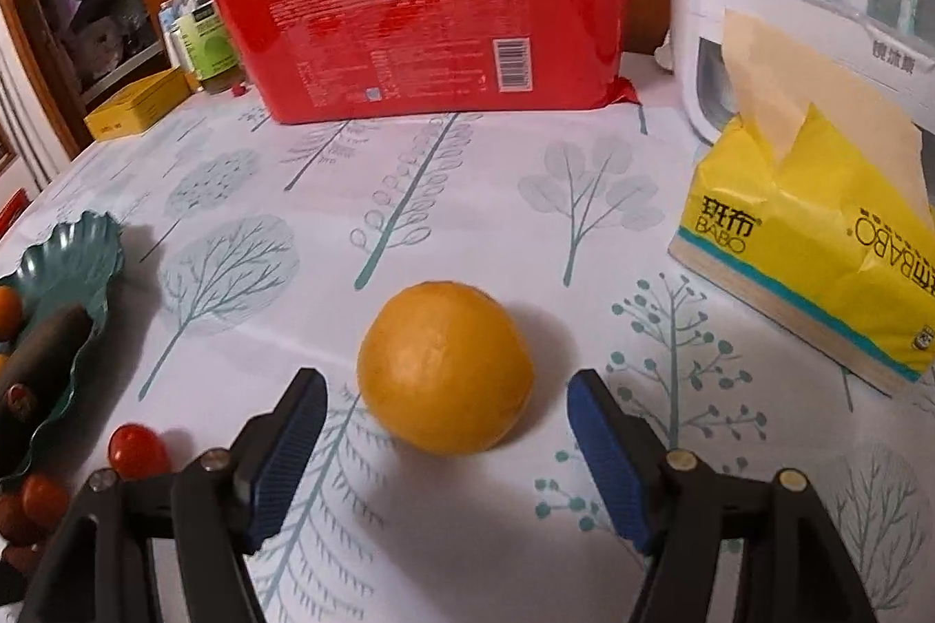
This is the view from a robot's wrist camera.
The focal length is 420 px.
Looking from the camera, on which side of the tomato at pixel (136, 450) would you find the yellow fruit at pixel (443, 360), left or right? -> right
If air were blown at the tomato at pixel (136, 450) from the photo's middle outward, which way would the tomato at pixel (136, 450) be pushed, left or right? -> left
